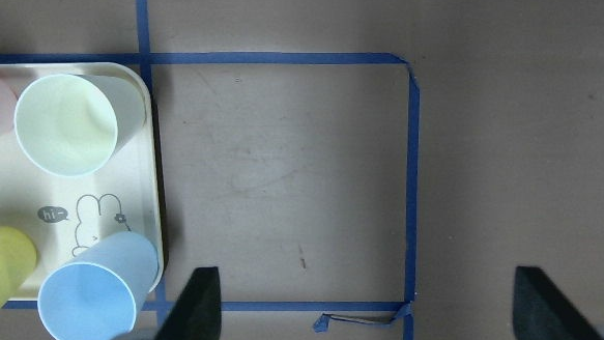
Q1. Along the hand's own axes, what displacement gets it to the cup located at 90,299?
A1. Left 9.1 in, down 5.7 in, forward 9.8 in.

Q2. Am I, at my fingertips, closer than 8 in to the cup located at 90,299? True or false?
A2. False.

